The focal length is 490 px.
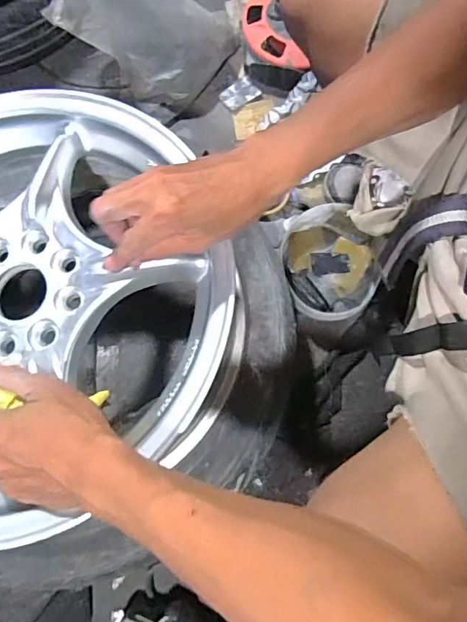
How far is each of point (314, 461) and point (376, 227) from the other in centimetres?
34.0

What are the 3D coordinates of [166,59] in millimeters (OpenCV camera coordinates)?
(-111, -436, 767)

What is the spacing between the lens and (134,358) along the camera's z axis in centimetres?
75.5

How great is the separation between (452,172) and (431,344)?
0.166m

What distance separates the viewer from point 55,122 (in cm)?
49.4

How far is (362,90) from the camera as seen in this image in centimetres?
36.7

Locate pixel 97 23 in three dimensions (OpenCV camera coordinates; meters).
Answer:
(-0.209, -0.457, 0.702)

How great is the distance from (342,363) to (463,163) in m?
0.374

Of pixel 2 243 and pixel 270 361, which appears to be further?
pixel 270 361

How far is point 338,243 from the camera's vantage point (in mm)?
748

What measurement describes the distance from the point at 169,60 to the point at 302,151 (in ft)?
1.707

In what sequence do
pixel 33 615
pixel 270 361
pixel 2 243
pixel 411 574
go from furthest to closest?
pixel 33 615 → pixel 270 361 → pixel 2 243 → pixel 411 574

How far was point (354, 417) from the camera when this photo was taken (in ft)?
2.396

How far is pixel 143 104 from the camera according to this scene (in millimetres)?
825

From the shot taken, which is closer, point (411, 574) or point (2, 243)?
point (411, 574)

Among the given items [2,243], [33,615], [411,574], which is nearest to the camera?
[411,574]

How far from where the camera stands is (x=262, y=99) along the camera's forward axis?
855 millimetres

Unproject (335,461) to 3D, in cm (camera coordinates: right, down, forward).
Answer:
(14.6, 19.7, 72.2)

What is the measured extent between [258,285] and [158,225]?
25.8cm

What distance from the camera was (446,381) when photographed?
1.394 ft

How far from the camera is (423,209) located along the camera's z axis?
1.465 ft

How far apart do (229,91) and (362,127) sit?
0.566 meters

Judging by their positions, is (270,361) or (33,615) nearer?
(270,361)
